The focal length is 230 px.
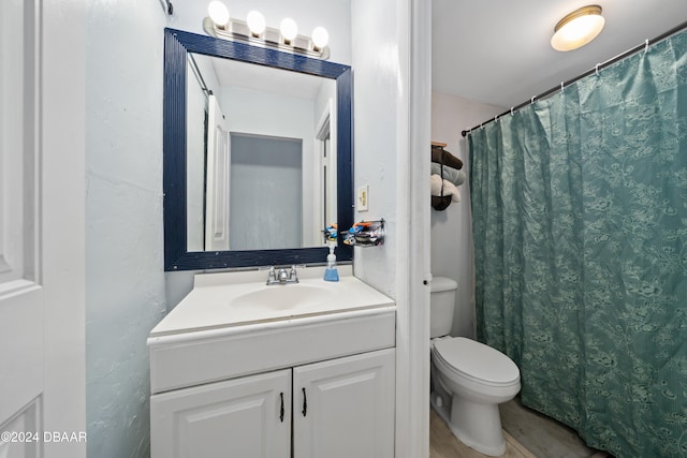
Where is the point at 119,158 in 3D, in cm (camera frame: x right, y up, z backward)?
(-67, 21, -67)

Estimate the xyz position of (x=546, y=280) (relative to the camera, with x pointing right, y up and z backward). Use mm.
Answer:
(1184, -300, -1313)

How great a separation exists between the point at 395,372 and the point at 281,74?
1499mm

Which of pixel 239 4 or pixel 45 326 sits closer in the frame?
pixel 45 326

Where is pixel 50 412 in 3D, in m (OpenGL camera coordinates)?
(-0.45, -0.28, -0.35)

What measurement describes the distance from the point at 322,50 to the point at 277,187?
79 centimetres

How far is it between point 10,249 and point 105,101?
52 centimetres

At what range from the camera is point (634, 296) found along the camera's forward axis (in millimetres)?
973

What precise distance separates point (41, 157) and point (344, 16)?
1545 millimetres

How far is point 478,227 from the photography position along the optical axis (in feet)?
5.62

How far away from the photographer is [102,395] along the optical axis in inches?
23.2

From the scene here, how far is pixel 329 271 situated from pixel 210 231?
0.62 meters

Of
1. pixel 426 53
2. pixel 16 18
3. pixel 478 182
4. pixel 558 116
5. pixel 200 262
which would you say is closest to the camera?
pixel 16 18

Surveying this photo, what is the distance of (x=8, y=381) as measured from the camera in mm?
278

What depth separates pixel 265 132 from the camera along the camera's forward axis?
46.6 inches

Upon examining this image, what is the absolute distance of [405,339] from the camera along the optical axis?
81 centimetres

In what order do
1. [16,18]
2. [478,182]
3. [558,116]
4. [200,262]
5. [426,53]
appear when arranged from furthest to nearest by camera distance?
[478,182] > [558,116] > [200,262] > [426,53] > [16,18]

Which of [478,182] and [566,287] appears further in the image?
[478,182]

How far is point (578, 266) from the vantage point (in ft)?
3.93

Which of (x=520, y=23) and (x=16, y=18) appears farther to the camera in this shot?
(x=520, y=23)

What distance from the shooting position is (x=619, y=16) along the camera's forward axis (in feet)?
3.64

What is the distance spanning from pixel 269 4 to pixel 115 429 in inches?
72.9

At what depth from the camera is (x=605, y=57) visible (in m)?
1.36
